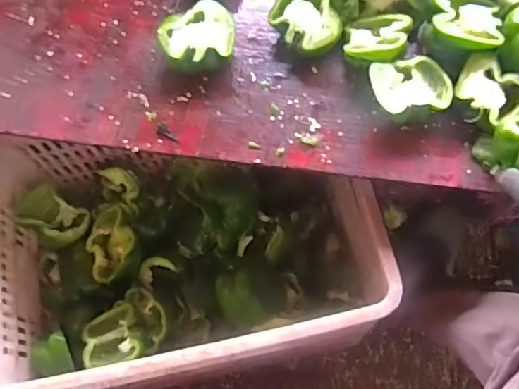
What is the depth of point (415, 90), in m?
0.565
